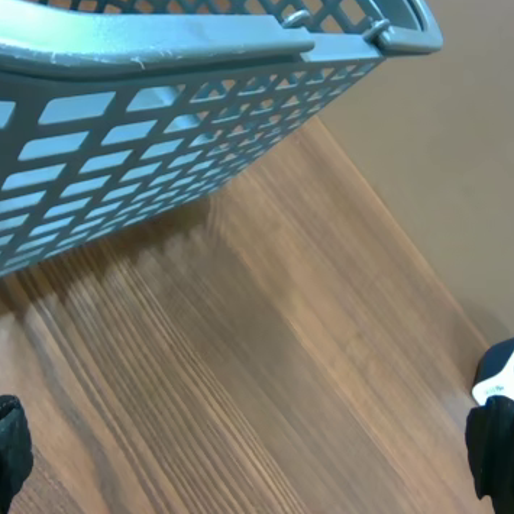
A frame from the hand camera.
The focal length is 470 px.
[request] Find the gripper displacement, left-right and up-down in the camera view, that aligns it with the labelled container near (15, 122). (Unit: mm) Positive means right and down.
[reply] -74, -45
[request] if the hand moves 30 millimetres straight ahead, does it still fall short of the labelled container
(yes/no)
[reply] Yes.
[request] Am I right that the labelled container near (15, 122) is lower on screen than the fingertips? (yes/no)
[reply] No.
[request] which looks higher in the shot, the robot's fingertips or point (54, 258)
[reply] Point (54, 258).
